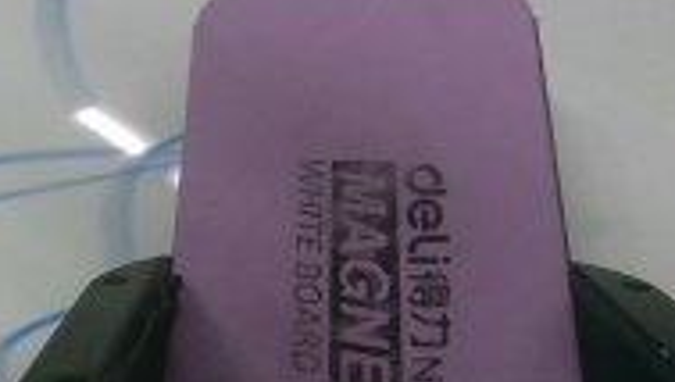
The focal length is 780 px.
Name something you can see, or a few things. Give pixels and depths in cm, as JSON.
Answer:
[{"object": "purple rectangular foam eraser", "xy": [383, 351], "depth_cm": 8.2}]

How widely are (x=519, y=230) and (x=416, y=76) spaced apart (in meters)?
0.023

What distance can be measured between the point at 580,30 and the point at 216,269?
10.1 cm

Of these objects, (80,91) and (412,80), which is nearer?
(412,80)

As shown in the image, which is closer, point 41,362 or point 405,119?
point 41,362

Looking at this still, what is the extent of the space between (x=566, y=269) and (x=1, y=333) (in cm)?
8.8

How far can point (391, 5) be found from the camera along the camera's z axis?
102 millimetres

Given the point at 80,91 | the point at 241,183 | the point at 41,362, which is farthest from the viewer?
the point at 80,91

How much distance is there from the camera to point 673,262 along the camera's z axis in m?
0.134

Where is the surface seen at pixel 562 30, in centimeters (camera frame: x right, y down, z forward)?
(4.3, -3.1, 15.8)

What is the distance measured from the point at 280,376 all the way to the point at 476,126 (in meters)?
0.037

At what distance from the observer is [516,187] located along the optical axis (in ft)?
0.295

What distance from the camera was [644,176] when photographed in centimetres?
14.2

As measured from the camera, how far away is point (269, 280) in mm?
86

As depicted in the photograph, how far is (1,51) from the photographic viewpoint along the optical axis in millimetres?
148

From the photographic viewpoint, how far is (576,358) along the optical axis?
81 millimetres

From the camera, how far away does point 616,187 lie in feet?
0.463

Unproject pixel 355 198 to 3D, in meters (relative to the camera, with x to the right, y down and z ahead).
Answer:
(0.002, 0.001, 0.090)
